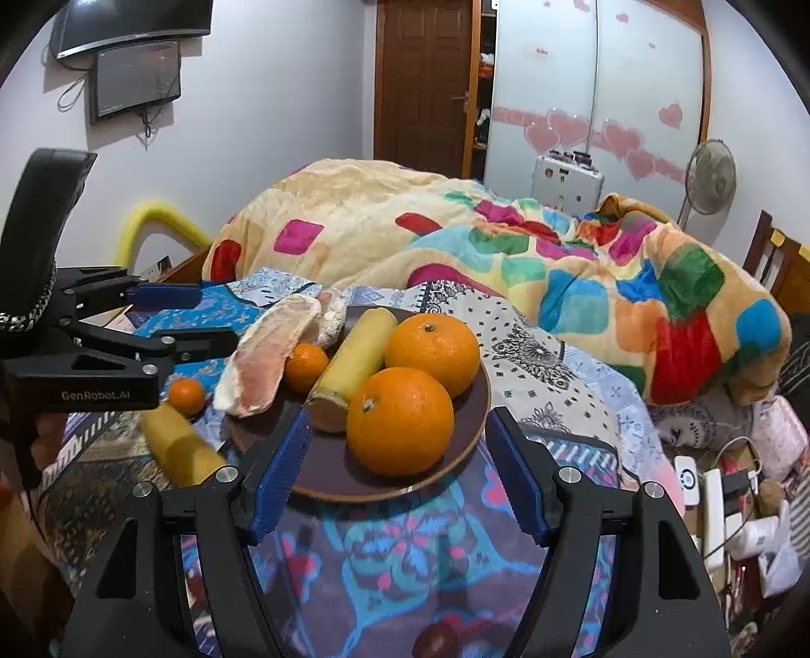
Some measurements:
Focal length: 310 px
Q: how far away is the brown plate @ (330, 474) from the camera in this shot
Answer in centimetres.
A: Approx. 17.3 centimetres.
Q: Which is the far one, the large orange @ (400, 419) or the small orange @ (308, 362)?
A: The small orange.
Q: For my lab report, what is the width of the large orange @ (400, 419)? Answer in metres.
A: Approx. 0.059 metres.
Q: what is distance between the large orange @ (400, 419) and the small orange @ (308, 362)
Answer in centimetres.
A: Approx. 9.2 centimetres.
